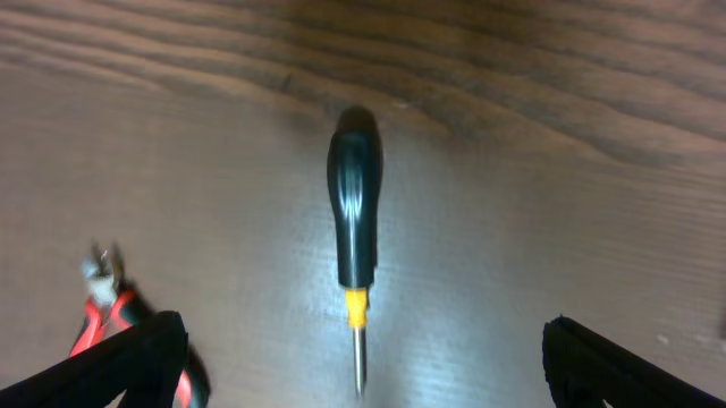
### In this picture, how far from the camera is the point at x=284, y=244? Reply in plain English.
By my estimate, the point at x=284, y=244 is 0.190 metres from the camera.

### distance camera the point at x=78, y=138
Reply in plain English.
Seen from the camera, the point at x=78, y=138 lies at a depth of 0.183 metres.

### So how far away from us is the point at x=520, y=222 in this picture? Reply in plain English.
Measured from the camera, the point at x=520, y=222 is 0.178 metres away.

